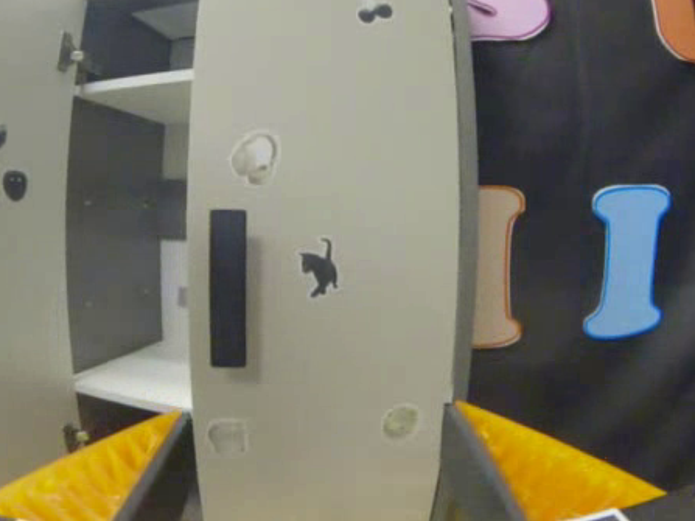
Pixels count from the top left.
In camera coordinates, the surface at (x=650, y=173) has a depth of thirty-two inches.
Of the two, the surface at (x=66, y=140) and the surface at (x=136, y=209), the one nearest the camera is the surface at (x=66, y=140).
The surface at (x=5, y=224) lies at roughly nineteen inches from the camera.
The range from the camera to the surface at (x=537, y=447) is five inches.
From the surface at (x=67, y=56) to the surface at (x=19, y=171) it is eight inches.
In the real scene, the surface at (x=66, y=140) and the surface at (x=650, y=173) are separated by thirty-nine inches, point to point.
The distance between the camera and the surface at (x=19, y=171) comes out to twenty inches.
